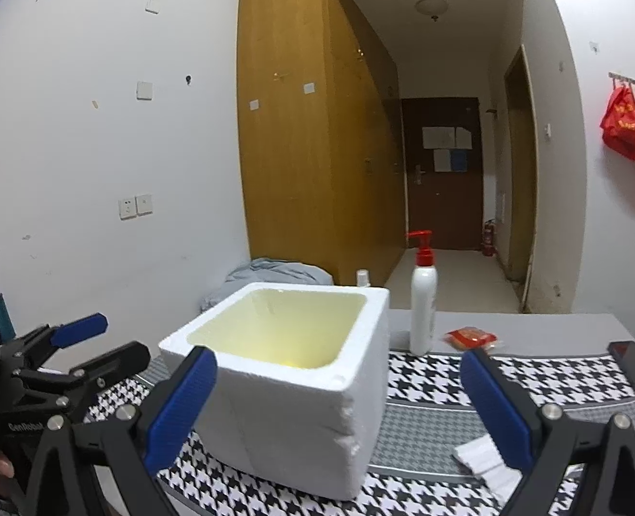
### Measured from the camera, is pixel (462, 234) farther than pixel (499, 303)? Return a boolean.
True

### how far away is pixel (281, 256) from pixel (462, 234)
279 centimeters

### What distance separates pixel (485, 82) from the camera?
284 centimeters

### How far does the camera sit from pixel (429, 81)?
317 centimeters

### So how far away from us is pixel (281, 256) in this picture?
175 centimeters

